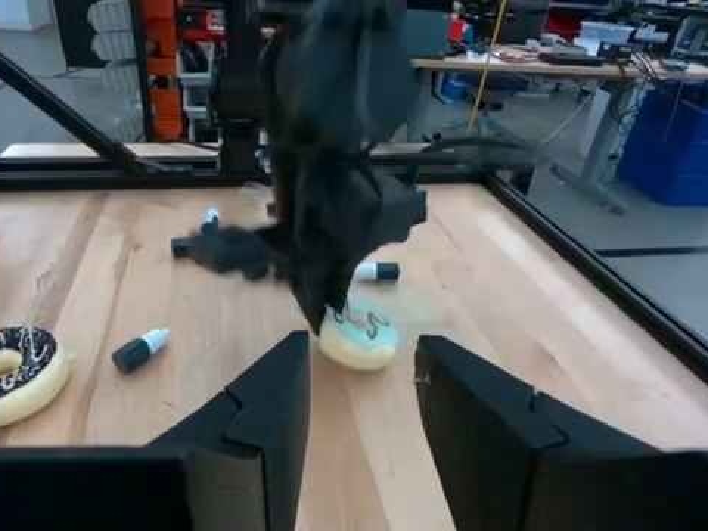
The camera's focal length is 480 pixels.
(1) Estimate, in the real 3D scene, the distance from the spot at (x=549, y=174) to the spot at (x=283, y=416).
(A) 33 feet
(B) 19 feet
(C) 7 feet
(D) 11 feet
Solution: D
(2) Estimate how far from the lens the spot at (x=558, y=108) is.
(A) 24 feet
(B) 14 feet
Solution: B
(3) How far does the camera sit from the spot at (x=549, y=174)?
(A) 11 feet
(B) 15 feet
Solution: A
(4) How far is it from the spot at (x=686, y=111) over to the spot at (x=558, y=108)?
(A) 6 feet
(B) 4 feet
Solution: A
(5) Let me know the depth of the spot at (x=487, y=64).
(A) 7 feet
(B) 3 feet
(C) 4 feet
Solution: A
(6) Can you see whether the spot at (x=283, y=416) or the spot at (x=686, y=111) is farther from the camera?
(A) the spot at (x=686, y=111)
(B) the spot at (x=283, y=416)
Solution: A
